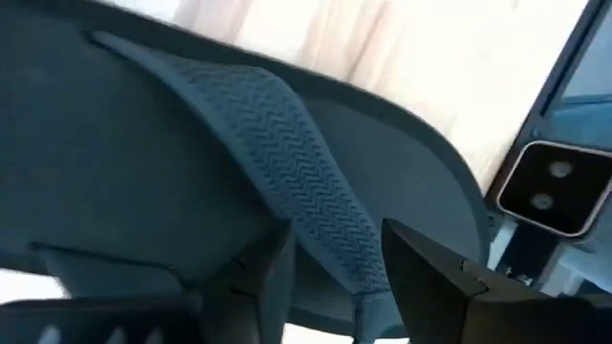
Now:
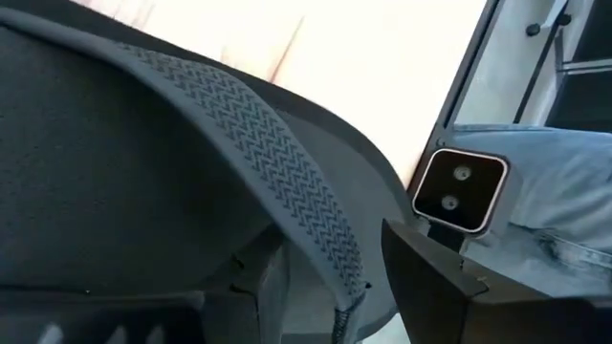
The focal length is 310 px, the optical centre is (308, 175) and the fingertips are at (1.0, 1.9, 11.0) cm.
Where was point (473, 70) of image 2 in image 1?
[587, 42]
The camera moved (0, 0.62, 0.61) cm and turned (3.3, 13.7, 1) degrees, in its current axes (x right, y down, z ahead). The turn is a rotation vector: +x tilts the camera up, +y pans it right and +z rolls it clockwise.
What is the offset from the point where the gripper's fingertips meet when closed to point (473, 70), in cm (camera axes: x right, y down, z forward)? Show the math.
Match in image 1: (587, 42)
Lens distortion: small
With the camera's turn undone = (587, 42) rotated by (-3.3, -13.7, -1) degrees = (469, 78)
Shift in y = 78 - 70 = 8 px, too small to triangulate
Depth by eye ≈ 22.2 cm
Right of the camera ≈ 12.0 cm
Down from the camera ≈ -7.6 cm
From the fingertips = (right, down, depth) - fingertips = (12.0, -7.6, 22.2) - (1.0, 1.9, 11.0) = (11.0, -9.5, 11.2) cm
Between the fingers? no
